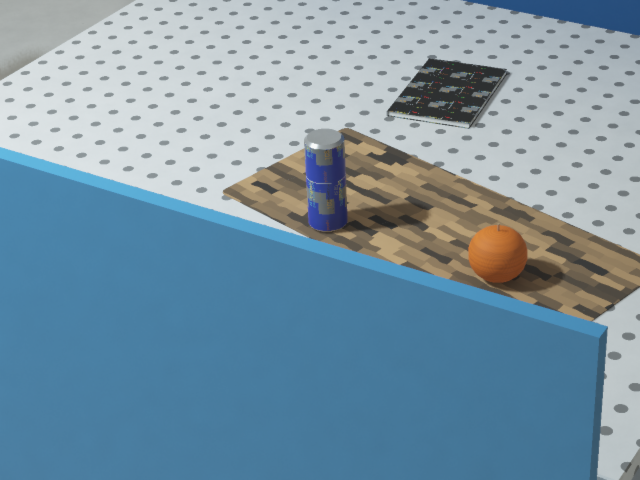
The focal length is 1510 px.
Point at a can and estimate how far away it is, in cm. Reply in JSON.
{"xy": [326, 180], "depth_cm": 197.3}
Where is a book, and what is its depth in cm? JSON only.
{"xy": [447, 93], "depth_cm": 233.3}
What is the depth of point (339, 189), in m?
1.99
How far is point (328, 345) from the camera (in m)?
1.55
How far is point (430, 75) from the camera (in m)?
2.39
